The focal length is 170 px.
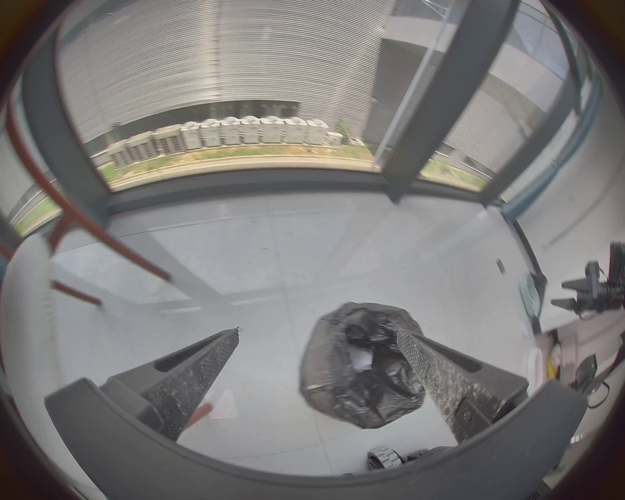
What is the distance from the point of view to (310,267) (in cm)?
56.4

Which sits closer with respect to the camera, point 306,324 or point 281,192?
point 306,324

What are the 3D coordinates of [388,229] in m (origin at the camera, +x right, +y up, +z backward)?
(0.342, 0.091, -0.729)

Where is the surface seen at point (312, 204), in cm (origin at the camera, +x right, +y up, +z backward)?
(-0.1, 18.6, -68.7)

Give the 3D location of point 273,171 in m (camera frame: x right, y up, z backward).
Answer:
(-0.161, 0.321, -0.647)

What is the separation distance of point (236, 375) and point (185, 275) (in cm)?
33.2

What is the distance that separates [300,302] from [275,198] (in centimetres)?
41.5

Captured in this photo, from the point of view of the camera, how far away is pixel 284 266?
545mm

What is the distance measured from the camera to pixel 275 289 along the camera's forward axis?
1.661 ft

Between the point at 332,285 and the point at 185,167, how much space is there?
69.9cm

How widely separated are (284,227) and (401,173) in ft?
2.01

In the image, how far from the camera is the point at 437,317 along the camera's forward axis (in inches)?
23.13

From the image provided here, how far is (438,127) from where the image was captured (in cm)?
47.0

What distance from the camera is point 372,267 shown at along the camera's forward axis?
0.62 m

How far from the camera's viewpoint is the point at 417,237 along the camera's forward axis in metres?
0.76

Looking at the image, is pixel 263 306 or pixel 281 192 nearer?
pixel 263 306

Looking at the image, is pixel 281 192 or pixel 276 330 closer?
pixel 276 330

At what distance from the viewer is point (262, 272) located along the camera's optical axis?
20.42 inches

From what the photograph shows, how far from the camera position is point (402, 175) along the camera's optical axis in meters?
0.71

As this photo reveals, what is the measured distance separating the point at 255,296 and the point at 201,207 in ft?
1.30

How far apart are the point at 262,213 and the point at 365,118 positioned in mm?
558
